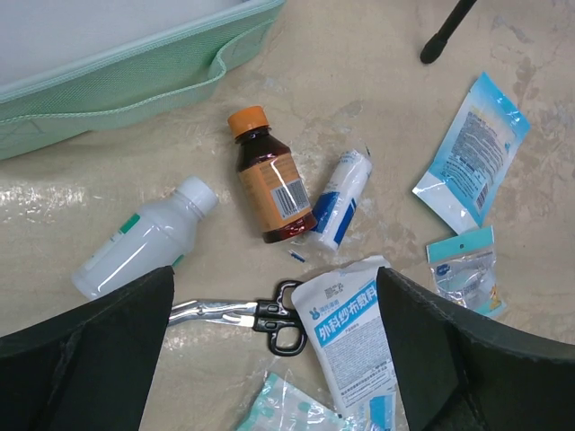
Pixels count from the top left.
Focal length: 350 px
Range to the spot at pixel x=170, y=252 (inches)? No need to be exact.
About 9 inches.

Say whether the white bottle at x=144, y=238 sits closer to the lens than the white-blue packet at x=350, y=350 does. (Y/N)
Y

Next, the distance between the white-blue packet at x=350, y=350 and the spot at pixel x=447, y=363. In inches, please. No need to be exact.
It comes to 8 inches.

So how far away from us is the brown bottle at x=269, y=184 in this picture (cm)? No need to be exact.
25 centimeters from the camera.

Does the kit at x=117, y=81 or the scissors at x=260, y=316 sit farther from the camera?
the scissors

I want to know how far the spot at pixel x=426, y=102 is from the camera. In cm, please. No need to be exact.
36 centimeters or so.

